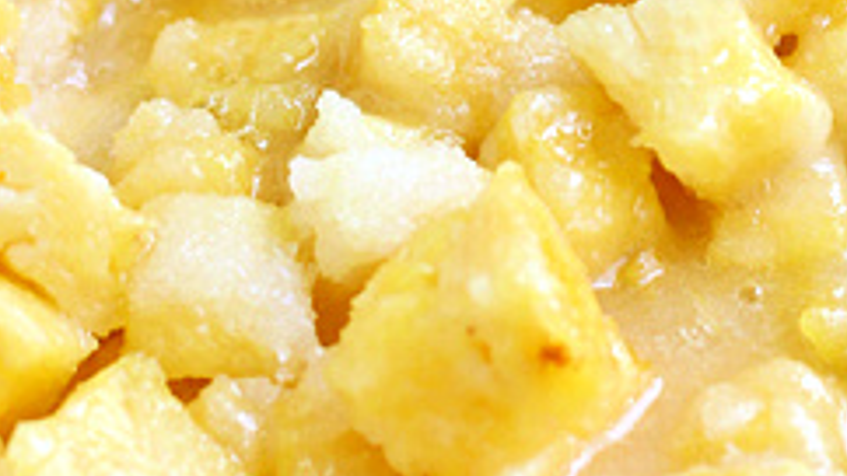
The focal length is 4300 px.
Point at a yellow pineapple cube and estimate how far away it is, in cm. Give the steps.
Position in the image: (477, 341)
Opposite edges: (400, 474), (554, 218)
Apparent size = √((554 - 400)² + (474 - 218)²) = 299 px
Actual size ≈ 3.5 cm
Distance from the camera = focal length · actual size / apparent size = 4300 · 3.5 / 299 = 50.3 cm
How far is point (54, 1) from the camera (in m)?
0.569
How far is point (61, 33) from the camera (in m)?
0.568
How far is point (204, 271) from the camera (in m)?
0.522
